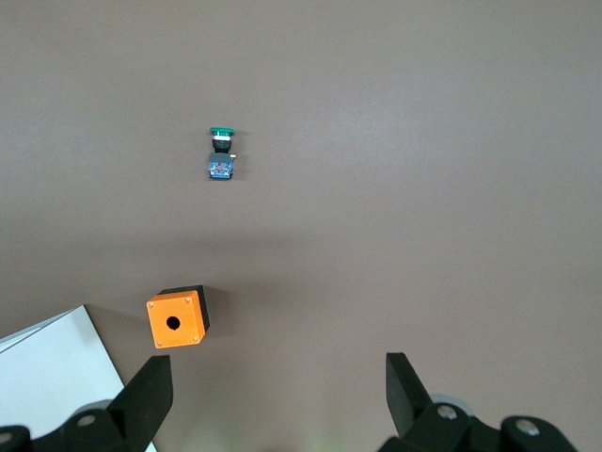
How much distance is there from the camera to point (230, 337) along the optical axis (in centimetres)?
63.4

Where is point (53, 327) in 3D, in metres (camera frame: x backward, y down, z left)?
(-0.540, 0.149, 0.375)

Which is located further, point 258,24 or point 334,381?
point 334,381

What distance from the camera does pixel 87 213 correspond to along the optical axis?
23.81 inches

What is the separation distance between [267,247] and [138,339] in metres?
0.284

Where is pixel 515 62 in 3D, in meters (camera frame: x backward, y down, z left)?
(-0.557, -0.255, -0.329)

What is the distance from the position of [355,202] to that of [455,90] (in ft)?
0.767

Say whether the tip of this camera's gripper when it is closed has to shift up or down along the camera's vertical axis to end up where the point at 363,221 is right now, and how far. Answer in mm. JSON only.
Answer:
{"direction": "up", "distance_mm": 69}

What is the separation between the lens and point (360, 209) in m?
0.596

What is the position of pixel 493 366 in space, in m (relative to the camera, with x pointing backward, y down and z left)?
(-0.634, 0.244, -0.334)

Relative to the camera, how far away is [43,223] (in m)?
0.608

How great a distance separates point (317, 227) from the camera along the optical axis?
60.2 centimetres

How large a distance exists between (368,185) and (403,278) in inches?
6.58

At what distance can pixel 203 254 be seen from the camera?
61.2 cm

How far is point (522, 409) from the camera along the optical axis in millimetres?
645

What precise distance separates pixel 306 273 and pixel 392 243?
15.2cm

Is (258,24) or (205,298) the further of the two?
(205,298)

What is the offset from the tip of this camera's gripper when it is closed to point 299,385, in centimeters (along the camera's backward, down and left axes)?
(-48.3, 22.2, -0.4)

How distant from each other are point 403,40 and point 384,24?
0.040 metres

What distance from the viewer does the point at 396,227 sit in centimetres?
59.9

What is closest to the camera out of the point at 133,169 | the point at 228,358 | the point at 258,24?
the point at 258,24

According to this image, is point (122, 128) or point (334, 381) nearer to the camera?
point (122, 128)

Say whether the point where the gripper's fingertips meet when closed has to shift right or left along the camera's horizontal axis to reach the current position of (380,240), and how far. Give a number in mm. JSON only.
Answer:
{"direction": "right", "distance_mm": 139}

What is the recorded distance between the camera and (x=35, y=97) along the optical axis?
578mm

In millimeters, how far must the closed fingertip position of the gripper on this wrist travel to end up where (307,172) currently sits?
451

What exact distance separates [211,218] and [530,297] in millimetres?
554

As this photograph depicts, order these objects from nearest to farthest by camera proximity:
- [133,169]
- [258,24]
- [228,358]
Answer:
[258,24]
[133,169]
[228,358]
